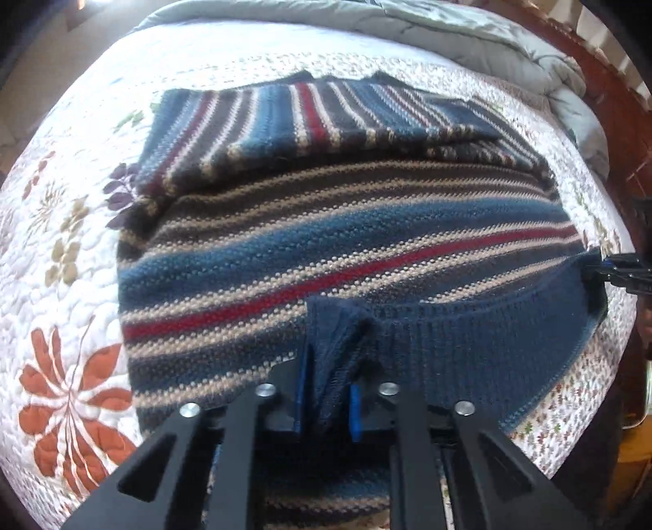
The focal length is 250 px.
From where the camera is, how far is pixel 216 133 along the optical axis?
0.542ft

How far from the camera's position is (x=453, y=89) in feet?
1.270

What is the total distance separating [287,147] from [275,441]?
17.1cm

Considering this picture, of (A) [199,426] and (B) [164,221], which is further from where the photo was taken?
(B) [164,221]

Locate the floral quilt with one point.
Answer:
(69, 285)

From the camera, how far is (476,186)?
199mm

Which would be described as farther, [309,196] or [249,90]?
[249,90]

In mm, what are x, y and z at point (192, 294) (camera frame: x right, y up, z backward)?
(-71, -8, -123)

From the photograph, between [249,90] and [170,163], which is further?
[249,90]

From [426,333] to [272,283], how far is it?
9.1 centimetres

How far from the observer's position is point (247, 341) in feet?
0.397

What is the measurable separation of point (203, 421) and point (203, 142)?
0.185 metres

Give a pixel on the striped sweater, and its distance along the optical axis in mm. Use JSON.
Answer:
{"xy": [334, 244], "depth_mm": 150}

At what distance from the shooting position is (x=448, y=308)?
14.5cm

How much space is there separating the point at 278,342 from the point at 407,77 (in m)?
0.527

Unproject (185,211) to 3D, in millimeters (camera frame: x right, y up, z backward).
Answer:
(-88, 43, -139)

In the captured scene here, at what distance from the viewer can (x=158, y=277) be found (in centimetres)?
12.0

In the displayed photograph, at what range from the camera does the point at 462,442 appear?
5.3cm

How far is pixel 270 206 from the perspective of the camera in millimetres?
155
